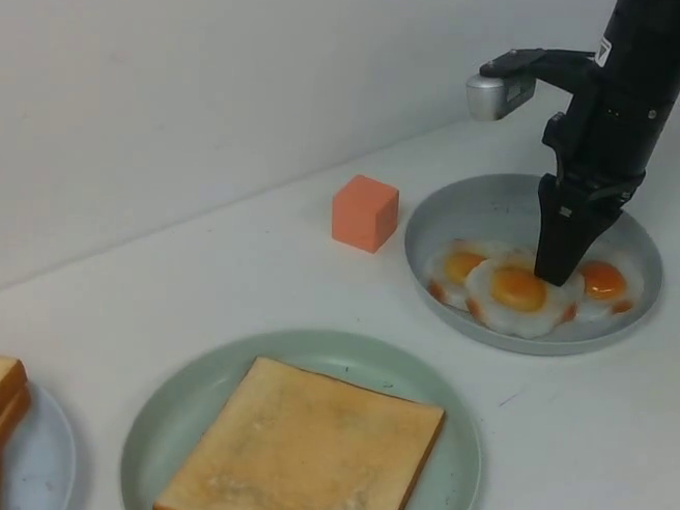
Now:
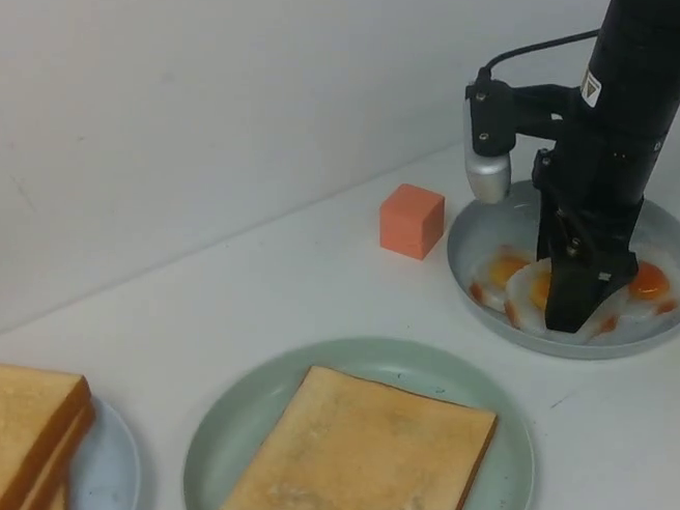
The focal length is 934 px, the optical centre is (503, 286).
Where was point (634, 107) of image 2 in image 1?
moved
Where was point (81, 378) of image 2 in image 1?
[17, 363]
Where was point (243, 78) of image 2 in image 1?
[196, 61]
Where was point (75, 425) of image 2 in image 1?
[9, 410]
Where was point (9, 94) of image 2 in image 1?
out of view
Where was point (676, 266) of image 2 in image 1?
[633, 268]
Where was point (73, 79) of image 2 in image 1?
[18, 54]
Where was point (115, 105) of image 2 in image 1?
[62, 83]
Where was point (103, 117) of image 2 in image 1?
[48, 95]
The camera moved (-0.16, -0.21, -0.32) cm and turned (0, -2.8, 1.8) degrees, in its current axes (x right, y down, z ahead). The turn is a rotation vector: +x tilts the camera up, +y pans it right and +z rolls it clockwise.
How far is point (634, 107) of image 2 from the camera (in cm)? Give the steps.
In image 1: it moved, so can't triangulate
Estimated depth ≈ 51.9 cm
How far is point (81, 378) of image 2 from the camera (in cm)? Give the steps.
In image 1: (17, 363)
Lens distortion: small
With the camera's turn undone = (17, 363) rotated by (0, 2.8, -1.8) degrees = (76, 375)
Disparity in x = 76 - 81 = -5 px, too small to triangulate
Estimated depth ≈ 50.4 cm
